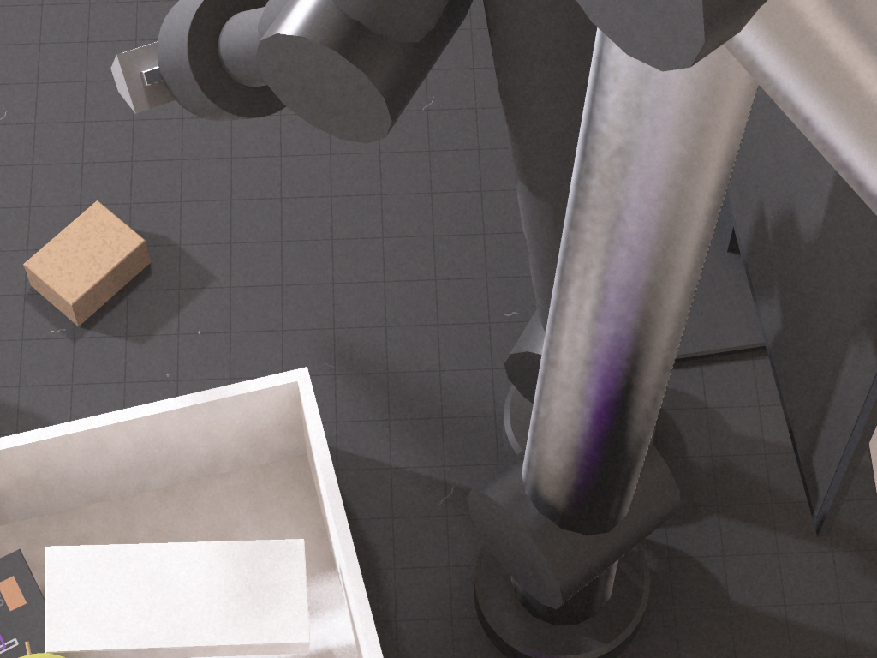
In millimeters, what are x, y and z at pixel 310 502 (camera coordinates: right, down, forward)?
(-92, 125, 1488)

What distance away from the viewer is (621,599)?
1420 mm

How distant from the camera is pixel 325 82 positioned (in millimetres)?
1096

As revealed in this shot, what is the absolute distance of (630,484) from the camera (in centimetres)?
122.4

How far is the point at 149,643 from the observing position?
1349 millimetres

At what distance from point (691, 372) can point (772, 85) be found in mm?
776

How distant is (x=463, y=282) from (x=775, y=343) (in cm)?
26.6

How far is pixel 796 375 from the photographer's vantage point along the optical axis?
1.382 m

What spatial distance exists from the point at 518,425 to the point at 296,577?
0.205m

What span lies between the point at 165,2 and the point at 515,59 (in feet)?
2.197

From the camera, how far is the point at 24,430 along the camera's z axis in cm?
151.8

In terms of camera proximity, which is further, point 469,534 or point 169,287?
point 169,287

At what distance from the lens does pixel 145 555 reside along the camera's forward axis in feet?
4.515

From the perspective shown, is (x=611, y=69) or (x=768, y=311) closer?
(x=611, y=69)

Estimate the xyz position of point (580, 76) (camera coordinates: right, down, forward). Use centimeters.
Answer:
(7.6, -13.6, 111.2)

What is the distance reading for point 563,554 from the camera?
1262 mm

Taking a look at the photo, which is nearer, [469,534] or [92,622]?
[92,622]

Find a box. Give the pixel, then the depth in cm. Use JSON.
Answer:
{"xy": [177, 600], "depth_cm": 136.5}
